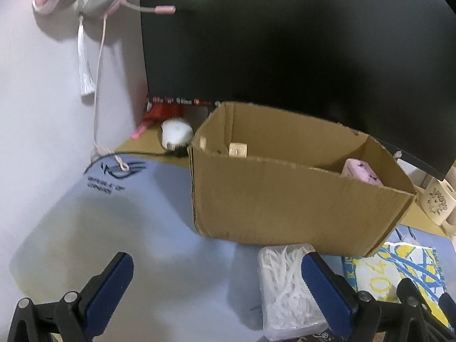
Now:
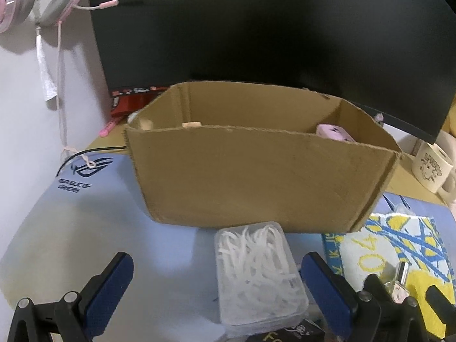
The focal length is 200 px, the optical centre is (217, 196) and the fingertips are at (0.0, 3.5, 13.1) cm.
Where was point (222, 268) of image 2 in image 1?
[265, 281]
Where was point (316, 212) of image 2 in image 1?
[343, 238]
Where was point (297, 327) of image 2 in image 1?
[322, 333]
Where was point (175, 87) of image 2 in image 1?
[222, 106]
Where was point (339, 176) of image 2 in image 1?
[364, 212]
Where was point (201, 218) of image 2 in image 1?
[244, 236]
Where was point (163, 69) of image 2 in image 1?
[202, 81]
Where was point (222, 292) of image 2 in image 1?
[266, 302]
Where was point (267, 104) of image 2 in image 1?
[304, 134]
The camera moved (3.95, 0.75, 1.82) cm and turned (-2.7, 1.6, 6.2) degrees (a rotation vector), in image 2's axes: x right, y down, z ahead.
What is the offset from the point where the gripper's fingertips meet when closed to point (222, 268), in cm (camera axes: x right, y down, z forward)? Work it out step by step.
Same point in image 1: (265, 281)
Lens distortion: too large to triangulate
Estimated depth: about 13.8 cm
Right of the camera: about 0.3 cm
Down from the camera: about 5.2 cm
From the fingertips = (right, down, depth) - fingertips = (0.3, 5.2, 13.8) - (0.0, 3.5, 13.1) = (0.3, 1.7, 0.7) cm
Between the fingers? no
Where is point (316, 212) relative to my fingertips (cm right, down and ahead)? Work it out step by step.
Same point in image 1: (343, 238)
Lens distortion: too large to triangulate
Estimated depth: about 15.4 cm
Right of the camera: about 8.4 cm
Down from the camera: about 1.3 cm
From the fingertips = (right, down, depth) - fingertips = (8.4, 1.3, 15.4) - (0.0, 3.5, 13.1) = (8.4, -2.2, 2.3) cm
Between the fingers? no
